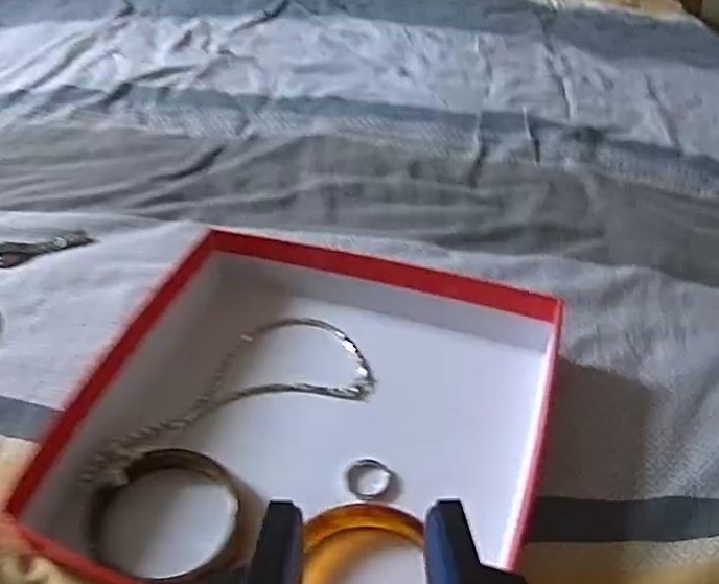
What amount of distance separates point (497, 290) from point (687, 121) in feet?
1.644

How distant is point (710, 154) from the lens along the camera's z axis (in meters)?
0.597

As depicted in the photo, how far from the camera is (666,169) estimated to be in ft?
1.820

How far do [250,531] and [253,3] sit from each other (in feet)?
3.046

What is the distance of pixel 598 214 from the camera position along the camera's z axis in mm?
470

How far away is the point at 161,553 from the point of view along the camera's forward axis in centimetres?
25.4

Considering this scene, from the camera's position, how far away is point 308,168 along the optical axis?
515mm

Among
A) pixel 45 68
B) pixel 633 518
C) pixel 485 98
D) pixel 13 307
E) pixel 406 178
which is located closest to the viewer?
pixel 633 518

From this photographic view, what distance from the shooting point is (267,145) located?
1.808 ft

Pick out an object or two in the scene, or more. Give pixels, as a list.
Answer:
- amber bangle (364,579)

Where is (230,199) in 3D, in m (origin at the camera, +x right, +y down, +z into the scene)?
(-0.097, -0.071, 0.477)

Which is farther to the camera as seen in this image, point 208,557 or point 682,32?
point 682,32

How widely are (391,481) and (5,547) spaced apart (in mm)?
184

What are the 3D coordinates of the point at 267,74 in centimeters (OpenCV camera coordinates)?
(-10.6, -25.2, 70.8)

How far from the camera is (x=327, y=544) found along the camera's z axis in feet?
0.848

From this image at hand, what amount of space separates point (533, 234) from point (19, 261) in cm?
36.6

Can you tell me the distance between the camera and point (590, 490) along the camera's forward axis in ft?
0.905

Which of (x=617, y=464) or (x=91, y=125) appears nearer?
(x=617, y=464)
